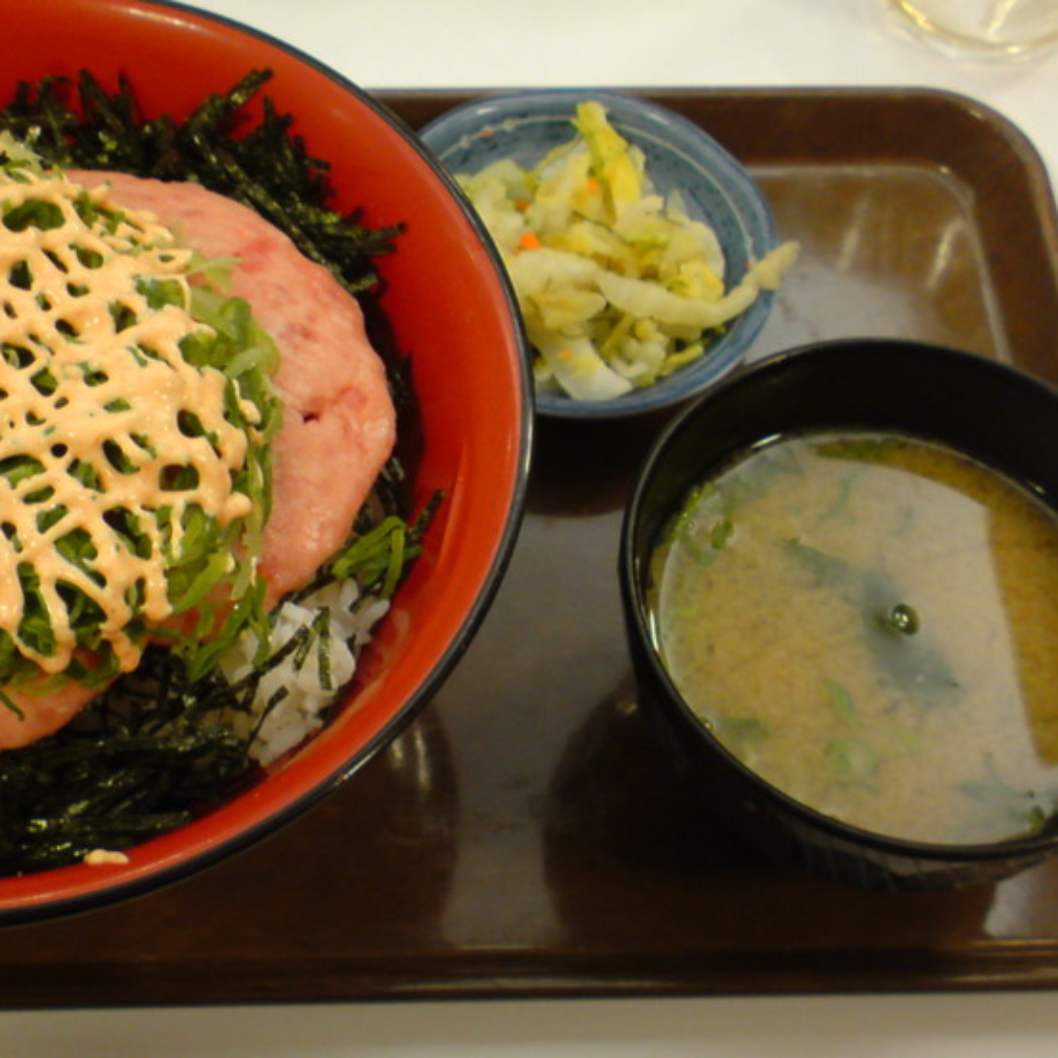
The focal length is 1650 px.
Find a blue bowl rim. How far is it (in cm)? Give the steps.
Position in the image: (722, 178)
Edges: (550, 90), (726, 374)
Apparent span = sqrt((726 - 550)^2 + (374 - 90)^2) = 334 px
Physical span: about 8.3 cm
Depth = focal length * physical span / apparent span = 1650 * 8.3 / 334 = 41.0 cm
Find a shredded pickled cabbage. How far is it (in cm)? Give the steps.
Position in the image: (611, 263)
Edges: (507, 163), (699, 354)
Apparent span = sqrt((699 - 507)^2 + (354 - 163)^2) = 271 px
Physical span: about 6.5 cm
Depth = focal length * physical span / apparent span = 1650 * 6.5 / 271 = 39.6 cm
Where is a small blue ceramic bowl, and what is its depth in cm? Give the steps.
Position in the image: (666, 175)
Edges: (521, 94), (754, 339)
Apparent span = sqrt((754 - 521)^2 + (339 - 94)^2) = 338 px
Physical span: about 8.5 cm
Depth = focal length * physical span / apparent span = 1650 * 8.5 / 338 = 41.5 cm
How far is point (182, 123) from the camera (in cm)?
36.6
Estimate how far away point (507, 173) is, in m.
0.418
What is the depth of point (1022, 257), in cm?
40.7
